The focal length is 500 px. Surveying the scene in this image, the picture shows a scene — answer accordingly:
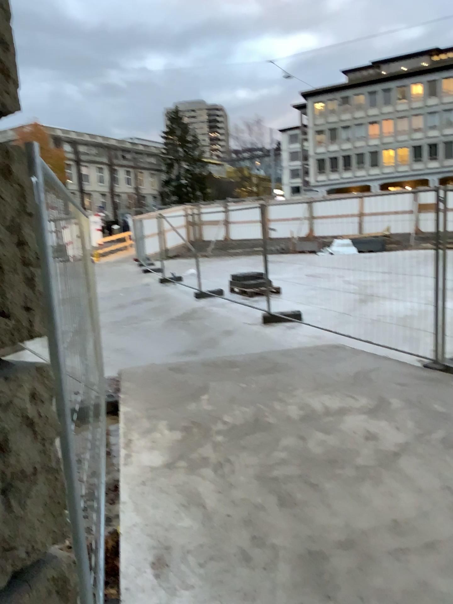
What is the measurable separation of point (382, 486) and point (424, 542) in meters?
0.54

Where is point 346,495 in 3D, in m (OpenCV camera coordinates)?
(0.65, 1.08, 2.69)

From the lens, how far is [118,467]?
3.30 meters

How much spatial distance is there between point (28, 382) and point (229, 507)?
181 centimetres

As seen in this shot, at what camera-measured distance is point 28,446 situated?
1.15 m

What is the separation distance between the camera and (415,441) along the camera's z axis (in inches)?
132

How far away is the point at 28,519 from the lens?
1161mm

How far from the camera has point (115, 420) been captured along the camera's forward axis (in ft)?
14.0

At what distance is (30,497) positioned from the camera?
1174 mm

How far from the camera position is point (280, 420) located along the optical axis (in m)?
3.90

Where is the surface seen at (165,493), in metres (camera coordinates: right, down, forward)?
(-0.34, 1.12, 2.84)

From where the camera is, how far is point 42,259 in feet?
4.10

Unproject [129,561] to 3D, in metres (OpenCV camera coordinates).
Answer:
(-0.43, 1.19, 2.23)

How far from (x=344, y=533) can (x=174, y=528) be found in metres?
0.82

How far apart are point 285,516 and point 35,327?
1.86 metres

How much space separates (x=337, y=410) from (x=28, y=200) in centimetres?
339

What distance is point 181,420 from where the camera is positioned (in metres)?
4.07
